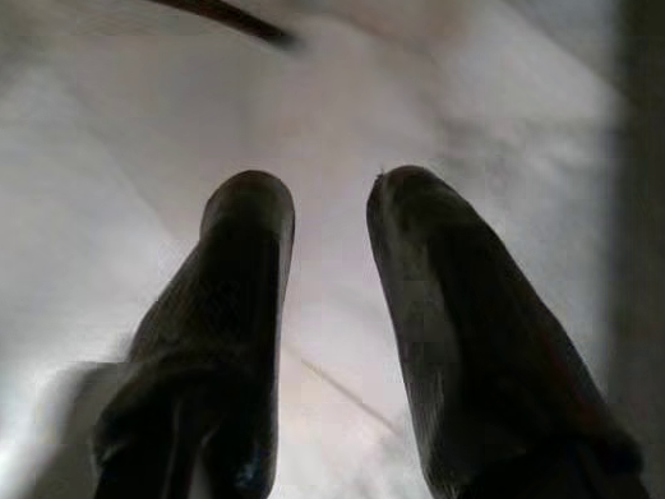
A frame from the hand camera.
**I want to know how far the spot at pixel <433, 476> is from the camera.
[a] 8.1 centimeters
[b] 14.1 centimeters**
a

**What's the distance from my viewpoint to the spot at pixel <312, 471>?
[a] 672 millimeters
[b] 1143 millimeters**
a

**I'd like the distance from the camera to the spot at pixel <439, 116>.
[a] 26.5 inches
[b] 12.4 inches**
a

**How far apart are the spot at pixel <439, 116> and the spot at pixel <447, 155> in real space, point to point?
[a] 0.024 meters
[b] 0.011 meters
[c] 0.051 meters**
c

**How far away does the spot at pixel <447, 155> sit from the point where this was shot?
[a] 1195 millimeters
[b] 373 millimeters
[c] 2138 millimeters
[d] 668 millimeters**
d

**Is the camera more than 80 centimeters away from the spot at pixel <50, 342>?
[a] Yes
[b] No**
b

